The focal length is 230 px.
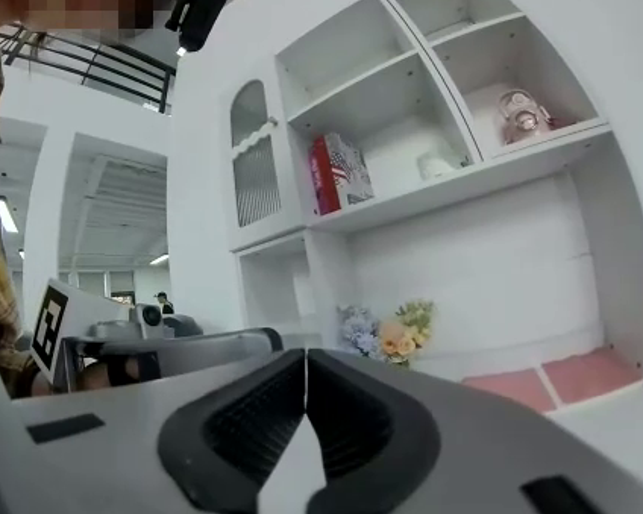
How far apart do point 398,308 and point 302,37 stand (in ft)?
3.030

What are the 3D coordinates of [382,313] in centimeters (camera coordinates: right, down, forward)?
(19.0, 17.5, 70.0)

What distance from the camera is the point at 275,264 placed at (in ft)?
2.616

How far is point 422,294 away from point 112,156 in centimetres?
227.6

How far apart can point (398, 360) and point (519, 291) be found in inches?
14.76

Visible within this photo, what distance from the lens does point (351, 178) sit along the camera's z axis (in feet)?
1.940

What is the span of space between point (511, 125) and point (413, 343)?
571 mm

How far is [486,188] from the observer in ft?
1.606

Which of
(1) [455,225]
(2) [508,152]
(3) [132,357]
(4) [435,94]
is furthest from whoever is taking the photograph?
(1) [455,225]

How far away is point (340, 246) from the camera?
2.262 ft

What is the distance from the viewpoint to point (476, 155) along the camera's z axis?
35.5cm

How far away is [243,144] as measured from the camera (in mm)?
662

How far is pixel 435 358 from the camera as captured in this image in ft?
2.019

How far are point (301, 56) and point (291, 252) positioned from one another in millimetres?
697

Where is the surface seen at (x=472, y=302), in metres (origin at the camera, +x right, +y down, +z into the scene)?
(0.411, 0.131, 0.569)

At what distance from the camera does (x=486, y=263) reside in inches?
21.66

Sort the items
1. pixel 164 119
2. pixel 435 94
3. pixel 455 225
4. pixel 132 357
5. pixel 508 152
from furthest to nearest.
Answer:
pixel 164 119, pixel 455 225, pixel 435 94, pixel 508 152, pixel 132 357

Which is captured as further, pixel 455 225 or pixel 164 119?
pixel 164 119

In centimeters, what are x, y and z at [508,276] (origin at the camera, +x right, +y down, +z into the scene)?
(49.4, 6.3, 51.9)

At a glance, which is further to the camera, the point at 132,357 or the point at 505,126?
the point at 505,126

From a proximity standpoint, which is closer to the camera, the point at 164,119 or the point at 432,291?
the point at 432,291

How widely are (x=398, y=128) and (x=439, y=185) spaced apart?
36.6cm

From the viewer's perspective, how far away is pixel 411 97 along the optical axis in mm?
545
